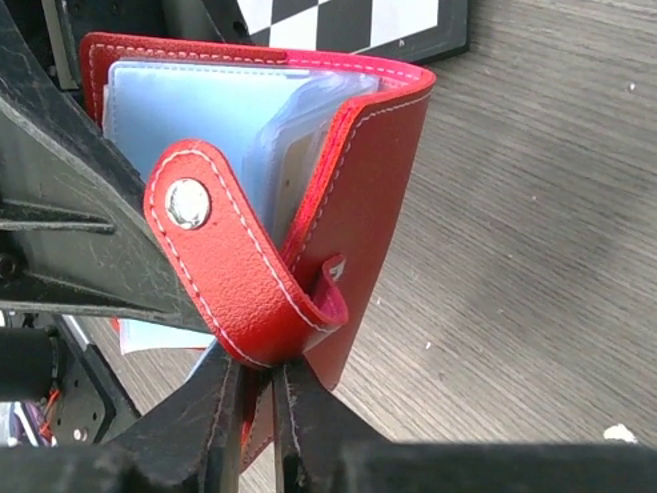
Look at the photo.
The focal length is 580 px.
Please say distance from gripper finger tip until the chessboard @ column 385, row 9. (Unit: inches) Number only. 8.2
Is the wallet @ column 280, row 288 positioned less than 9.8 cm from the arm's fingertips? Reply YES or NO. YES
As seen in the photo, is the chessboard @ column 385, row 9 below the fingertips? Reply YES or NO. NO
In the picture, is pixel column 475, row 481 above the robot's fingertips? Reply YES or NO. NO
